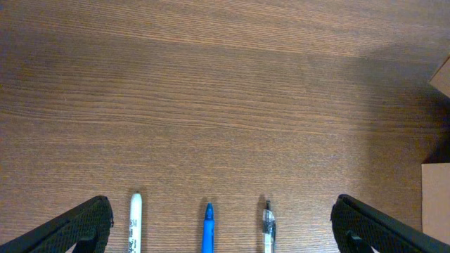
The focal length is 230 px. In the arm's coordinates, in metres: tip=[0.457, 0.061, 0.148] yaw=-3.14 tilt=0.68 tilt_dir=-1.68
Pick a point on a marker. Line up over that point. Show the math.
Marker: at (136, 199)
Spot straight below the gripper: (212, 189)
Gap right in the image: about -0.077 m
Gap up in the image: about -0.010 m
Image right, in the arm's axes = (cos(yaw), sin(yaw)) = (cos(-3.14), sin(-3.14)) = (-1.000, -0.002)
Image up, in the arm's axes = (-sin(yaw), cos(yaw)) = (0.002, -1.000)
Move = gap right * image right + gap up * image up = -0.077 * (-1.000, -0.002) + (-0.010) * (0.002, -1.000) = (0.077, 0.010) m
Goal = tip + move = (0.457, 0.061) + (0.077, 0.010) = (0.534, 0.071) m
Distance to move = sqrt(0.077^2 + 0.010^2) = 0.078 m
Already lined up (within 0.02 m)? 0.078 >= 0.02, so no
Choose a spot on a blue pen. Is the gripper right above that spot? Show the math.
Blue pen: at (208, 222)
Spot straight below the gripper: (212, 189)
Gap right in the image: about -0.003 m
Gap up in the image: about -0.032 m
Image right, in the arm's axes = (cos(yaw), sin(yaw)) = (cos(-3.14), sin(-3.14)) = (-1.000, -0.002)
Image up, in the arm's axes = (-sin(yaw), cos(yaw)) = (0.002, -1.000)
Move = gap right * image right + gap up * image up = -0.003 * (-1.000, -0.002) + (-0.032) * (0.002, -1.000) = (0.003, 0.032) m
Goal = tip + move = (0.457, 0.061) + (0.003, 0.032) = (0.460, 0.093) m
Distance to move = sqrt(0.003^2 + 0.032^2) = 0.032 m
Lined up (within 0.02 m)? 0.032 >= 0.02, so no
